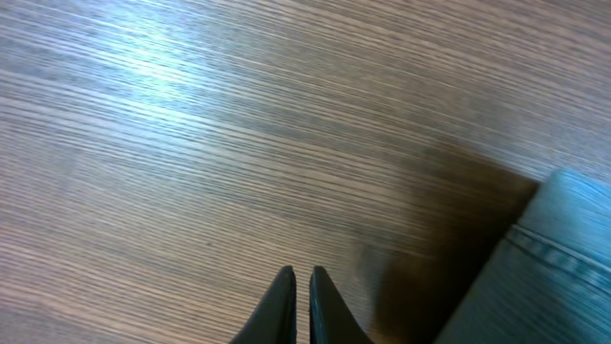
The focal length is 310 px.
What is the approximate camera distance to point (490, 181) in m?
0.172

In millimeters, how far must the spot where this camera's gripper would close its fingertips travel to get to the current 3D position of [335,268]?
88

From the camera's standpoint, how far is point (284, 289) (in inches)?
3.03

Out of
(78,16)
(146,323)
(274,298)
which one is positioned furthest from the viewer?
(146,323)

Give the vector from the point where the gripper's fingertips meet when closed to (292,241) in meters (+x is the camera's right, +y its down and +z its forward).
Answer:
(-0.007, 0.005, 0.080)

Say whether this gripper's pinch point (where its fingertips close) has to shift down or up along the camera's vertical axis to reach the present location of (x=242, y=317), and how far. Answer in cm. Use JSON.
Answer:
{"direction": "down", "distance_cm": 5.2}

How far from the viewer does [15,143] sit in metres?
0.164

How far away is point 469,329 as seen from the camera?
6.78 inches

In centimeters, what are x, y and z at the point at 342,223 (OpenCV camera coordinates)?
(2.0, 2.8, 17.4)

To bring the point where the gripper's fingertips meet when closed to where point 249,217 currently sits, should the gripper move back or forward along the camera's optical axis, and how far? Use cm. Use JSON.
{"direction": "forward", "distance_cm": 7.7}

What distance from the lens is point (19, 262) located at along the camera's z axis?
0.174 m

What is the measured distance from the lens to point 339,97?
163 mm

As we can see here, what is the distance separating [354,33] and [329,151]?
2.42 inches

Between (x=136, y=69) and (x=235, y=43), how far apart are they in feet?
0.175

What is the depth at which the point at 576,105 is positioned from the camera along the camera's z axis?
0.545 ft

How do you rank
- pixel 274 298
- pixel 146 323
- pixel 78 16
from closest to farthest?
1. pixel 274 298
2. pixel 78 16
3. pixel 146 323

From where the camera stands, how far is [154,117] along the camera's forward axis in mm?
163

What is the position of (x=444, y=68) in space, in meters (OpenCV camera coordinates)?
(0.072, -0.055, 0.162)

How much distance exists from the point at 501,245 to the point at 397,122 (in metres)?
0.093

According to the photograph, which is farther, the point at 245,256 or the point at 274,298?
the point at 245,256

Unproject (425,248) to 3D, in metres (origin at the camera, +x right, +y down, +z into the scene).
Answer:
(0.068, 0.044, 0.178)

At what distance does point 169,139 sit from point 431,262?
0.532 feet

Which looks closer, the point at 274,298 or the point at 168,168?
the point at 274,298

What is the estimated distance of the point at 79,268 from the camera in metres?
0.175

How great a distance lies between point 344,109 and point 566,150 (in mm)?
126

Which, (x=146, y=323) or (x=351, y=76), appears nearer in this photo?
(x=351, y=76)

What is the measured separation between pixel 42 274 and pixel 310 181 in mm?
163
